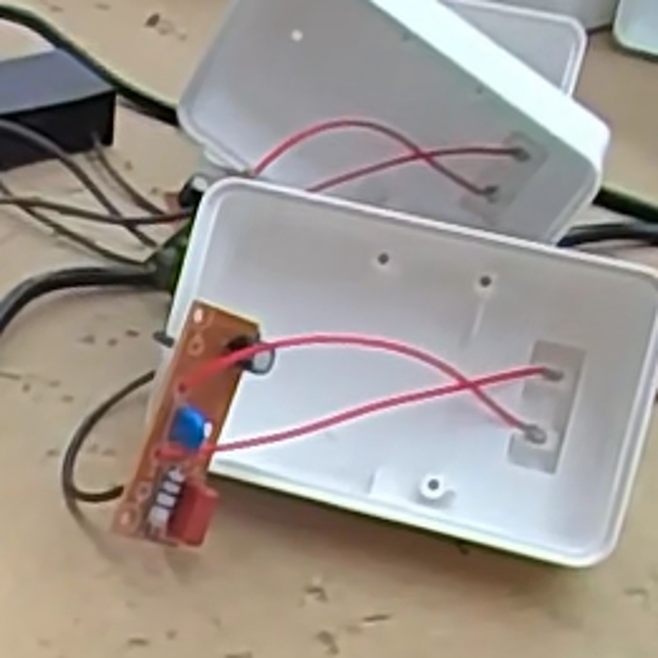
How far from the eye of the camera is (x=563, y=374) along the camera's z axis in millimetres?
283

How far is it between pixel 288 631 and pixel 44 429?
2.88 inches

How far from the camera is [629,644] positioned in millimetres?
259

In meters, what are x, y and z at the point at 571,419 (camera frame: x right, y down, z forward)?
(0.048, 0.018, 0.282)

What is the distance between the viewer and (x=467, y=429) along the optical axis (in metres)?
0.28

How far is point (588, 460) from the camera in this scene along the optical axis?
0.28m

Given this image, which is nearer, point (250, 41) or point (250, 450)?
point (250, 450)

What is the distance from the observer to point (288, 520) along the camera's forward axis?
0.27 m

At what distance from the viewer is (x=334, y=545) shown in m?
0.26

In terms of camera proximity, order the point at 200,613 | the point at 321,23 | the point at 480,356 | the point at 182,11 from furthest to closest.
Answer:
the point at 182,11
the point at 321,23
the point at 480,356
the point at 200,613

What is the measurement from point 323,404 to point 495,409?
38 millimetres

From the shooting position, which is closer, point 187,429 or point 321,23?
point 187,429

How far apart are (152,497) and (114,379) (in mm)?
55

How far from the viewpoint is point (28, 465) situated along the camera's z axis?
279 millimetres

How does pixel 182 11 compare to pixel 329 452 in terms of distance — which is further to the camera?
pixel 182 11

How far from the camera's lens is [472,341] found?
0.28 m

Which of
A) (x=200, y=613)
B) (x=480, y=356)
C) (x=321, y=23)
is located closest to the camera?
(x=200, y=613)

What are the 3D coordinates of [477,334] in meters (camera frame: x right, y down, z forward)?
(0.029, 0.001, 0.282)

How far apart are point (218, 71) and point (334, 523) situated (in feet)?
0.41

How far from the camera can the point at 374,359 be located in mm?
262

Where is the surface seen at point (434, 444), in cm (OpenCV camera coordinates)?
(2.1, 2.3, 27.8)

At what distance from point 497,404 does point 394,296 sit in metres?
0.03

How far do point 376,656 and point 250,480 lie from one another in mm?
41
